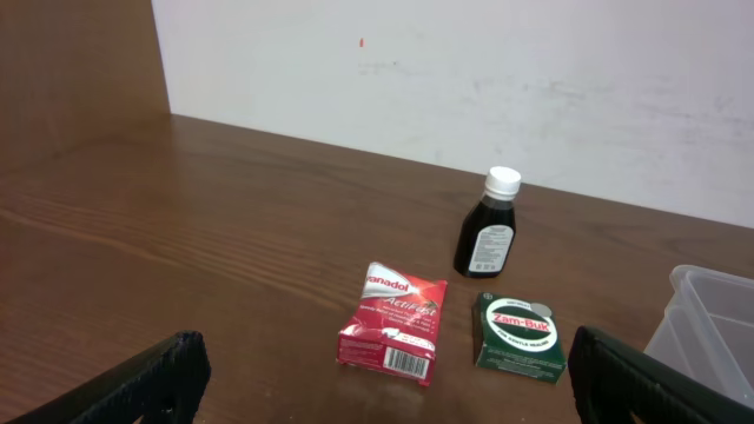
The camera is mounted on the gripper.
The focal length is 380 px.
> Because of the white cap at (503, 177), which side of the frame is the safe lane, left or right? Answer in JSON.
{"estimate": "left"}
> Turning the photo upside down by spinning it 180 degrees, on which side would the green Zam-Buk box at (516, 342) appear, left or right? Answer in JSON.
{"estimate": "left"}
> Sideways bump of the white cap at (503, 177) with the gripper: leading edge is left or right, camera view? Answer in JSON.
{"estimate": "right"}
